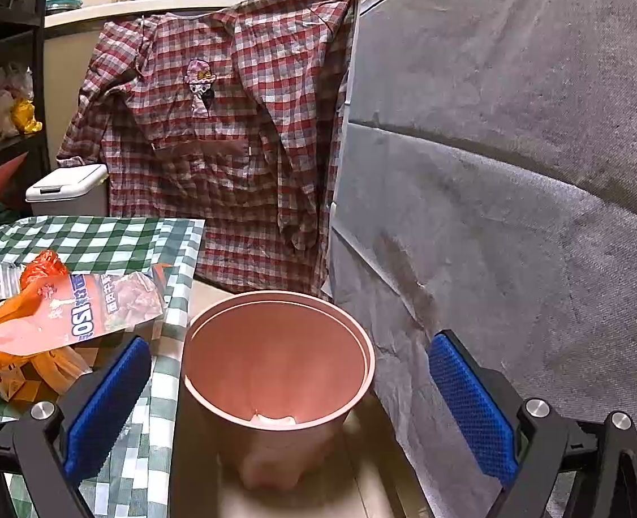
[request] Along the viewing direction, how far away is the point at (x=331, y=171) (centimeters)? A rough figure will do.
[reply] ~66 cm
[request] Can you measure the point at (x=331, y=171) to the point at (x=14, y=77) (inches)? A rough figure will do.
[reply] ~39 in
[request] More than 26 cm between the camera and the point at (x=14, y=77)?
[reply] yes
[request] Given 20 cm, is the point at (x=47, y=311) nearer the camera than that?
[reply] no
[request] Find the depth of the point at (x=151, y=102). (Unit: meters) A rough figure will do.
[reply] ~0.78 m
